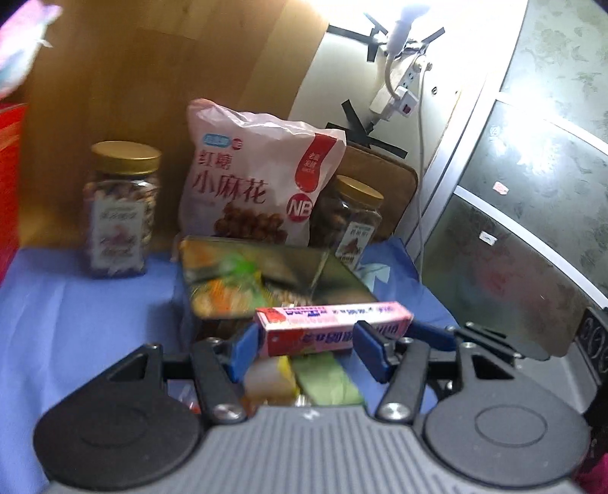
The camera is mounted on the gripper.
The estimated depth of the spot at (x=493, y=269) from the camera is 52.7 cm.
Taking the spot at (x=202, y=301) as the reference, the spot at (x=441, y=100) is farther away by 32.0 cm.
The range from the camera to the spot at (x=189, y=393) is 20.7 cm.
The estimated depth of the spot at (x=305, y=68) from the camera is 35.2 cm.
